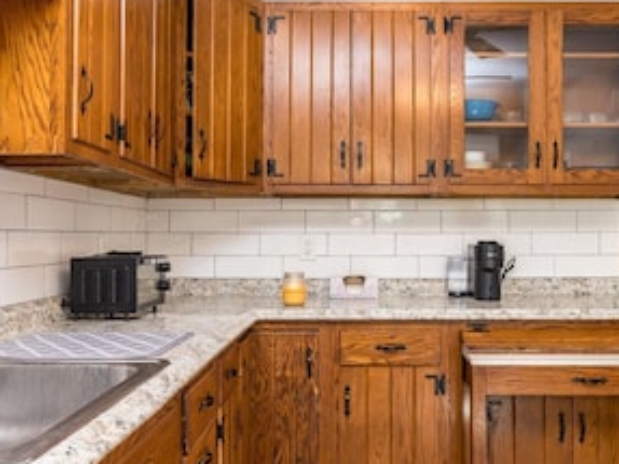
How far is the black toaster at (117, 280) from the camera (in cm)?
220.7
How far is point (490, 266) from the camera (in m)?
2.844
